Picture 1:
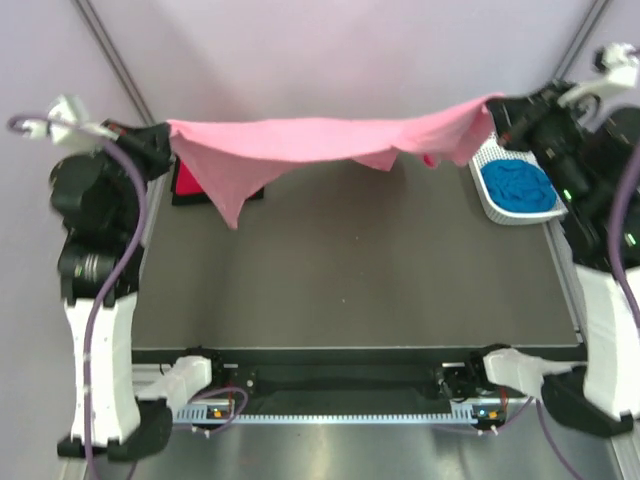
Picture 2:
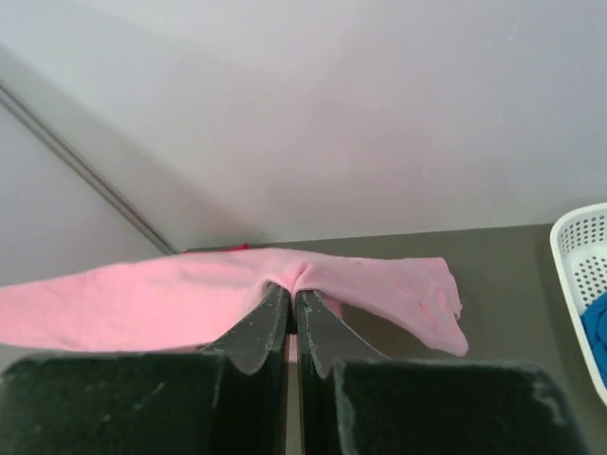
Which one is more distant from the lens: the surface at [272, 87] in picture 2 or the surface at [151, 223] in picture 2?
surface at [151, 223] in picture 2
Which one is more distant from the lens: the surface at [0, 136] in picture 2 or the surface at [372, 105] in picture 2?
surface at [0, 136] in picture 2
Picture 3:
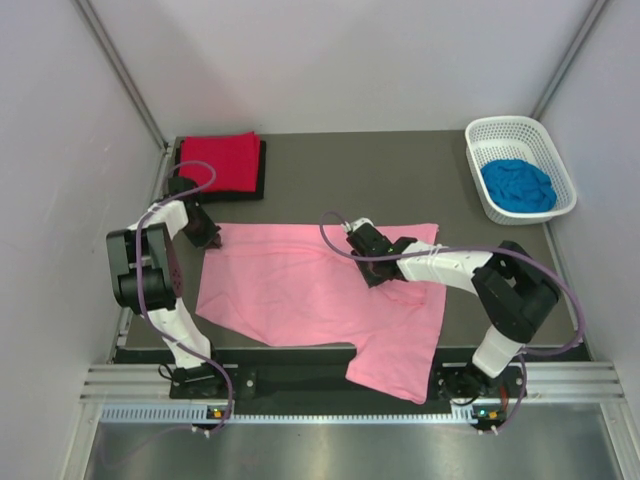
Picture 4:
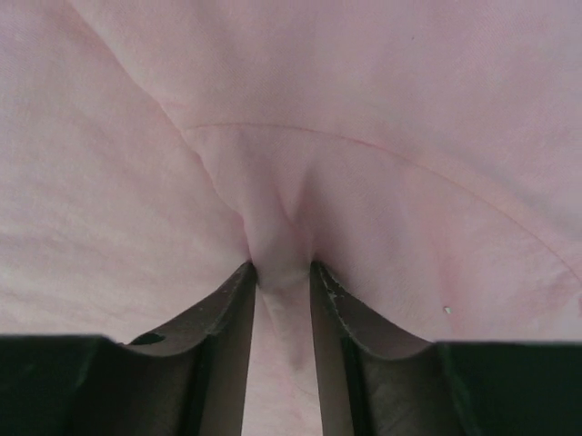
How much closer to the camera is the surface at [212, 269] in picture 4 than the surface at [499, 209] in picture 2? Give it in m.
0.563
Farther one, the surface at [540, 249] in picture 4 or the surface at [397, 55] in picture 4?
surface at [540, 249] in picture 4
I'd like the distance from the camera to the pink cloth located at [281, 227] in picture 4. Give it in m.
0.139
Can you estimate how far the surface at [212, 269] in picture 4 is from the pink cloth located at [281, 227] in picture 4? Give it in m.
0.035
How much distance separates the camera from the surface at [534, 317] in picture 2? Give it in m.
0.613
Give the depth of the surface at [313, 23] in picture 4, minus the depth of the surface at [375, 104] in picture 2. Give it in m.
-0.490
